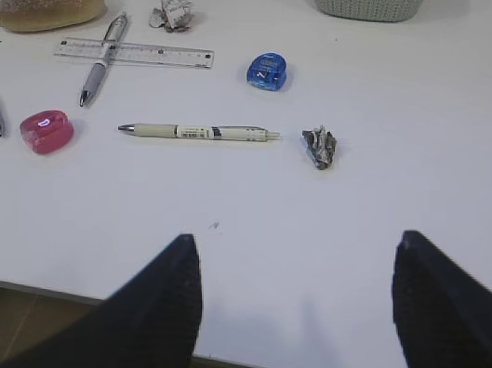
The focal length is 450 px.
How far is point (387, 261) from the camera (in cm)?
35.0
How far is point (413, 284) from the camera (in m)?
0.102
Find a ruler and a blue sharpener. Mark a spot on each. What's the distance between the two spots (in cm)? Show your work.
Ruler: at (87, 48), depth: about 49.8 cm
Blue sharpener: at (267, 74), depth: about 45.6 cm
Difference across the image: about 20.0 cm
Depth difference = 49.8 - 45.6 = 4.2 cm
Distance = sqrt(difference across the image^2 + depth difference^2) = sqrt(20.0^2 + 4.2^2) = 20.4 cm
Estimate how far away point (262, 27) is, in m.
0.530
